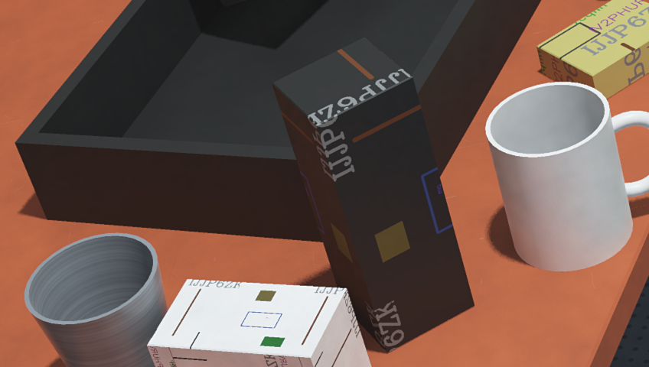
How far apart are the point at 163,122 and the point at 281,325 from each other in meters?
0.40

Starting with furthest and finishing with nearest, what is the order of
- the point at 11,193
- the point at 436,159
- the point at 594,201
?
the point at 11,193
the point at 436,159
the point at 594,201

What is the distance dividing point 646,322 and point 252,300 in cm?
116.4

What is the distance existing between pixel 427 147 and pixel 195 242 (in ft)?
0.90

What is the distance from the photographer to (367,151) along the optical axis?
1242 millimetres

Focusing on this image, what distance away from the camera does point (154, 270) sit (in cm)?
129.3

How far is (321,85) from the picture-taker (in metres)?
1.25

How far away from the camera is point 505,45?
61.44 inches

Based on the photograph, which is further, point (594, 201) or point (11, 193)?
point (11, 193)

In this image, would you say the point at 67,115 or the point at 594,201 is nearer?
the point at 594,201

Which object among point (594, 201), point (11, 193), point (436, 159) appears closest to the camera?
point (594, 201)

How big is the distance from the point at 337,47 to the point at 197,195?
237 mm

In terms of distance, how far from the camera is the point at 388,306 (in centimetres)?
130.6

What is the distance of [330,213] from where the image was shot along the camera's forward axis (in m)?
1.29

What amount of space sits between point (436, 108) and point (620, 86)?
145mm

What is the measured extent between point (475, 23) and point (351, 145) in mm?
304

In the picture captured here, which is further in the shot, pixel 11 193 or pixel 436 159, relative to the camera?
pixel 11 193

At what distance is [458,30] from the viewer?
148.0cm

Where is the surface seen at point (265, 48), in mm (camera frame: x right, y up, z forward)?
(-49, 112, 1663)

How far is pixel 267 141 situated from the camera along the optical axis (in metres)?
1.55

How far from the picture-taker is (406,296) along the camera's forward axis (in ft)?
4.29

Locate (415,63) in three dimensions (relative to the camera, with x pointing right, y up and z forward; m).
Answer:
(0.072, 0.095, 1.589)

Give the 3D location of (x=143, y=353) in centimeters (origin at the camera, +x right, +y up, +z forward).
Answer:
(-11.7, -11.0, 130.3)
